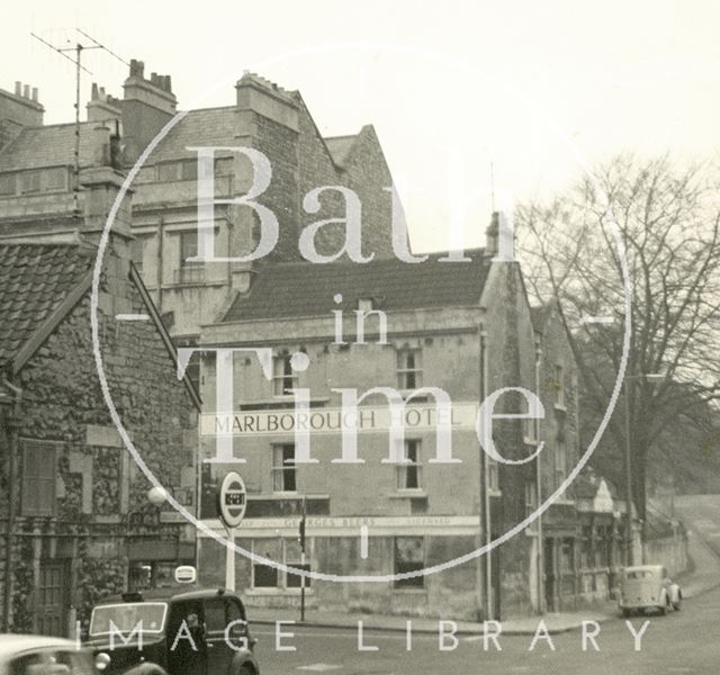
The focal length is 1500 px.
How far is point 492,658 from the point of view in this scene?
98.3ft

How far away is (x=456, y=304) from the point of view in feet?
144

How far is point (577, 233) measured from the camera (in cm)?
5494

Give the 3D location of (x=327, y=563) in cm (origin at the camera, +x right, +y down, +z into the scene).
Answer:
(-93, 658, 4359)

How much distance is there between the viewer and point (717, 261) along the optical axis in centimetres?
5262

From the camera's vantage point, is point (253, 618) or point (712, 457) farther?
point (712, 457)

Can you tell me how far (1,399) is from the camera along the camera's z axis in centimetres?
2375

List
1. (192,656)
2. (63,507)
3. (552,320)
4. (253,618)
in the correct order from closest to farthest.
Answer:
(192,656) < (63,507) < (253,618) < (552,320)

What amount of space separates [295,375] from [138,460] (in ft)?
58.1

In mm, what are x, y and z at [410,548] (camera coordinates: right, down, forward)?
(1435, 6047, 42875)

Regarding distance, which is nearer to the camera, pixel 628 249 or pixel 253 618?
pixel 253 618

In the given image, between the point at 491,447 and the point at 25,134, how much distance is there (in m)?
24.8

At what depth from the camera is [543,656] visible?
99.6 feet

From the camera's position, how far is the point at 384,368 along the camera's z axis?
44031 millimetres

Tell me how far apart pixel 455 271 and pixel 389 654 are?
16984mm

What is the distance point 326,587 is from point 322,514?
7.10 ft

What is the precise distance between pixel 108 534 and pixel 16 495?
2.73 m

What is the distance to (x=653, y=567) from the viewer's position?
1857 inches

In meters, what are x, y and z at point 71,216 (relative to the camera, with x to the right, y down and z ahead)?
(-9.47, -3.97, 49.09)

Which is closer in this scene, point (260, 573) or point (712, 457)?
point (260, 573)

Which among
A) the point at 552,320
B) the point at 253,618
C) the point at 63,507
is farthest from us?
the point at 552,320

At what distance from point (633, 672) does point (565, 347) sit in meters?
27.1

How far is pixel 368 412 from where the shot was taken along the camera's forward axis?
4400cm
